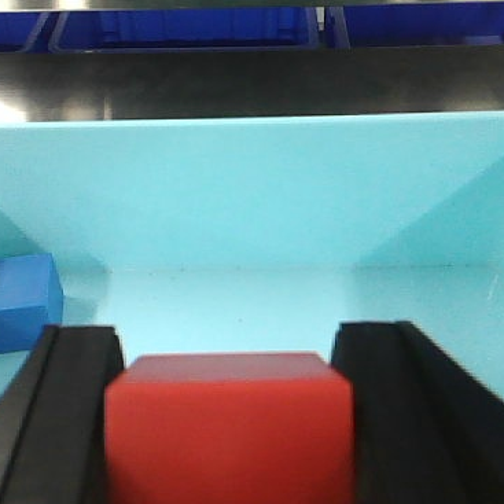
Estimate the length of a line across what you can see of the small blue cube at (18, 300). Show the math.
True span ≈ 4.7 cm
Endpoints: (13, 257), (24, 350)
Span in the image = √((24 - 13)² + (350 - 257)²) = 94 px
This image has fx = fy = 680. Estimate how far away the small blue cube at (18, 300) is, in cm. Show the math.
Distance = focal length · true span / span in the image = 680 · 4.7 / 94 = 34.0 cm
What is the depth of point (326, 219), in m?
0.364
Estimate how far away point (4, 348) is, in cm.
34.6
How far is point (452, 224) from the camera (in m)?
0.365
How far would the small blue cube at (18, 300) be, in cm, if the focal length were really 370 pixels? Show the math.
Distance = focal length · true span / span in the image = 370 · 4.7 / 94 = 18.5 cm
